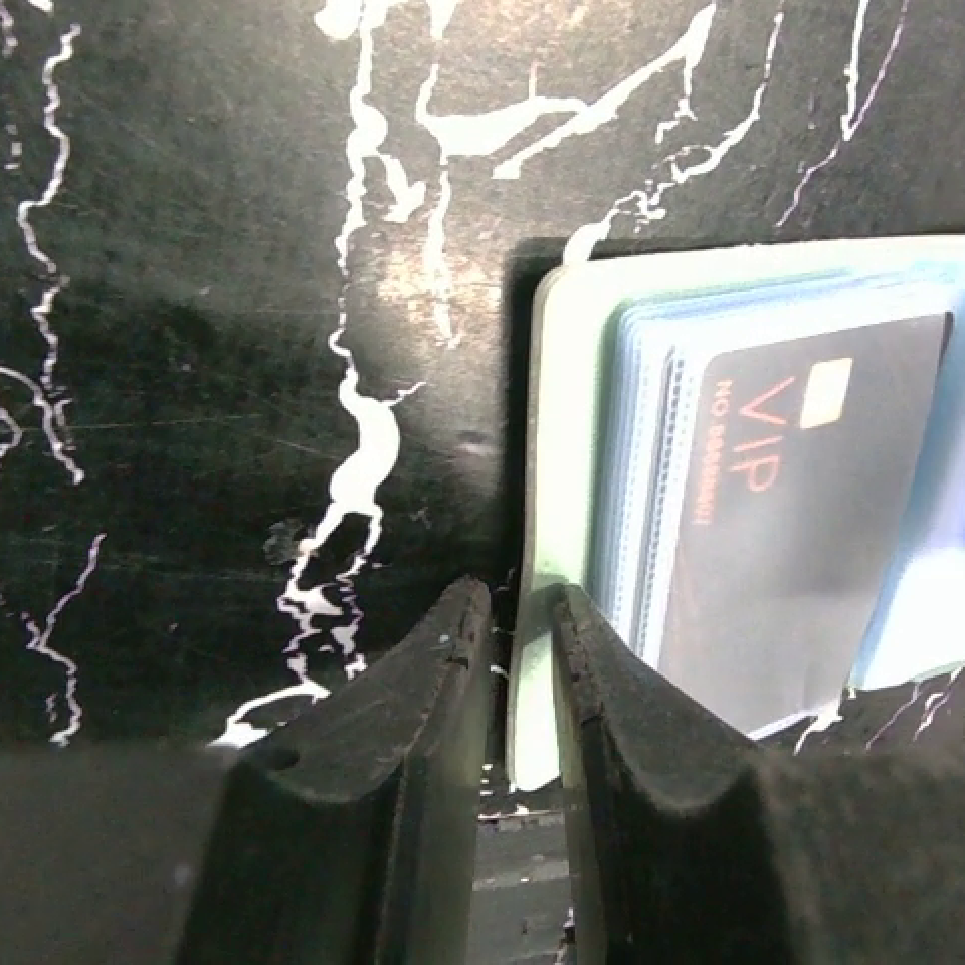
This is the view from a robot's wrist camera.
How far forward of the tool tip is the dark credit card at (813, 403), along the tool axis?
The dark credit card at (813, 403): 1.6 centimetres.
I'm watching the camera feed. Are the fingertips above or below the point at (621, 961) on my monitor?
The fingertips appear above the point at (621, 961) in the shot.
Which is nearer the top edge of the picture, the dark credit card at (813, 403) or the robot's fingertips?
The dark credit card at (813, 403) is nearer the top of the picture than the robot's fingertips.
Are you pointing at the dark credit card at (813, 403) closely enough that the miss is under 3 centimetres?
No.
